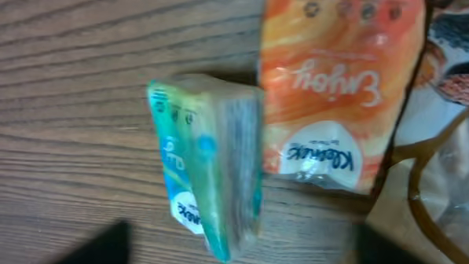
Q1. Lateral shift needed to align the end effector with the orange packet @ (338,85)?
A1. Roughly 31 millimetres right.

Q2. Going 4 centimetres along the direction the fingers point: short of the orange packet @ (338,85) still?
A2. no

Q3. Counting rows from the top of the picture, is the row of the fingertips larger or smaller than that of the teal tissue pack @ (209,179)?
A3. The row number is larger for the fingertips.

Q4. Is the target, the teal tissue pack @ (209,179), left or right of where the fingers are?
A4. Hmm, left.

